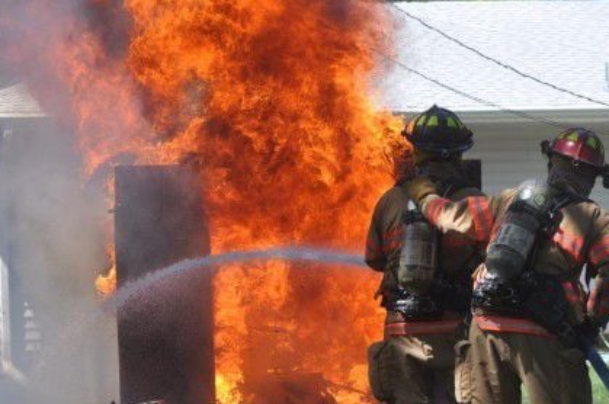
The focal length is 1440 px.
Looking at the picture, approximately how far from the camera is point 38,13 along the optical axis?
12153 millimetres

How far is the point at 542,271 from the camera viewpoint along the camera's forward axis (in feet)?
19.9

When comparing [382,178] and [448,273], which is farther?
[382,178]

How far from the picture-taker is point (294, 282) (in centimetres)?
1090

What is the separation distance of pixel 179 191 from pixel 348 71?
1.71 metres

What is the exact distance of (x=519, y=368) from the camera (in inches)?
239

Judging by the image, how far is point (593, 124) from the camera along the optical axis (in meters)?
18.8

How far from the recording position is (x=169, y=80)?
11052 millimetres

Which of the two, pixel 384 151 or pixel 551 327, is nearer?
pixel 551 327

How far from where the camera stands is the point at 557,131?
1893 centimetres

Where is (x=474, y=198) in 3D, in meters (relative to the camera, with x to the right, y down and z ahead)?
(0.76, -0.02, 6.40)

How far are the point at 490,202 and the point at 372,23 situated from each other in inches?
212

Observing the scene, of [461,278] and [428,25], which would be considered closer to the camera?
[461,278]

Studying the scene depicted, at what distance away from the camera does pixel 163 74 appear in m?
11.1

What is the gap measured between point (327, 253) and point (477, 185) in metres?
1.45

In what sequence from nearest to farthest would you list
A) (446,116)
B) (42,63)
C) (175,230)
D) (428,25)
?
(446,116) < (175,230) < (42,63) < (428,25)

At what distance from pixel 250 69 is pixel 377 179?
50.6 inches

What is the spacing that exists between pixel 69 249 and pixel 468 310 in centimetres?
1072

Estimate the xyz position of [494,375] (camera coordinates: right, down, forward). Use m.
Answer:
(0.82, 0.75, 6.16)

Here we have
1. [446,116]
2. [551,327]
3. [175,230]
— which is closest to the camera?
[551,327]

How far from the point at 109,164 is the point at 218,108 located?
234cm

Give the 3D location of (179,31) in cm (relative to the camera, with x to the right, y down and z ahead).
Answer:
(-94, -128, 1088)

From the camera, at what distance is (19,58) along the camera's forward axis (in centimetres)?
1295
